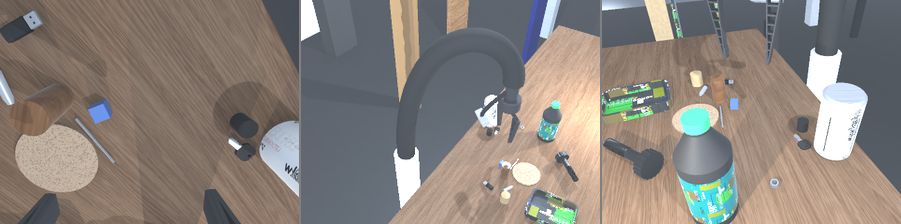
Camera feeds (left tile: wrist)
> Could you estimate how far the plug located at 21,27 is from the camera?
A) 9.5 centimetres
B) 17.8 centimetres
B)
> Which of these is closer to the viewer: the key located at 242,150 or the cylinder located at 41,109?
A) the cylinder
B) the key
A)
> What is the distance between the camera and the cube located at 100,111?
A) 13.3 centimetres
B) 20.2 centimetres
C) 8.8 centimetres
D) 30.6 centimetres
B)
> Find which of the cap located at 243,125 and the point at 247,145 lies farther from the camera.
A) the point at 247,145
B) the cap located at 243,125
A)
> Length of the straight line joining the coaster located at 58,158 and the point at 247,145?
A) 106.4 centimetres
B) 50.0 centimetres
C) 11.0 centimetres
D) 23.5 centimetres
D)
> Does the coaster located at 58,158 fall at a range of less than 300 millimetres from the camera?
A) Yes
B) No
A)
